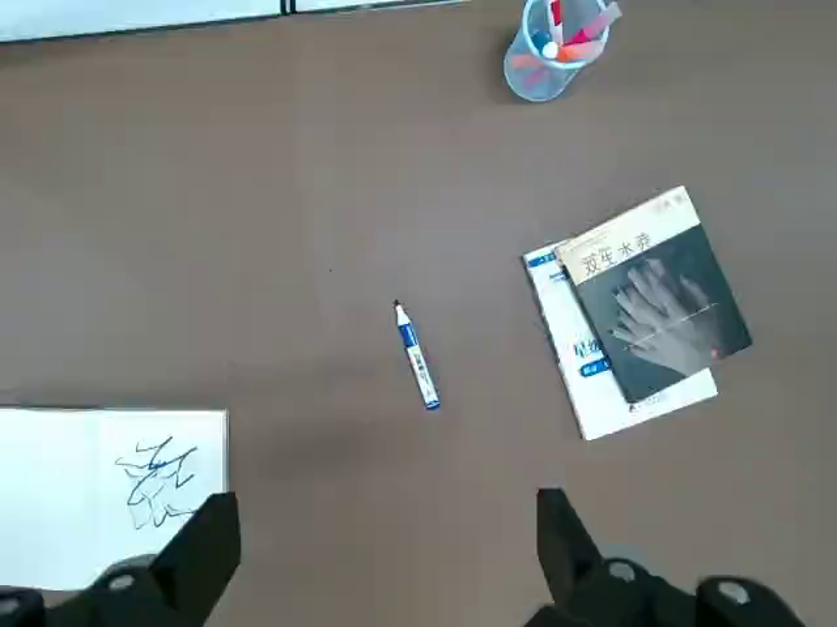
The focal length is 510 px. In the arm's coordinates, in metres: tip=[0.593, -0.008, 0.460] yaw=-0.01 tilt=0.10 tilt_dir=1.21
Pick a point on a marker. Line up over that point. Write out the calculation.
Marker: at (419, 355)
Where the gripper would land: (401, 354)
Offset right in the image: about 0.021 m
Offset up in the image: about -0.001 m
Image right, in the arm's axes = (cos(yaw), sin(yaw)) = (cos(-0.01), sin(-0.01)) = (1.000, -0.010)
Image up, in the arm's axes = (-sin(yaw), cos(yaw)) = (0.010, 1.000)
Move = offset right * image right + offset up * image up = 0.021 * (1.000, -0.010) + (-0.001) * (0.010, 1.000) = (0.021, -0.001) m
Goal = tip + move = (0.593, -0.008) + (0.021, -0.001) = (0.614, -0.009) m
Length of the move = sqrt(0.021^2 + (-0.001)^2) = 0.021 m
Lined up before the move (within 0.02 m)? 0.021 >= 0.02, so no
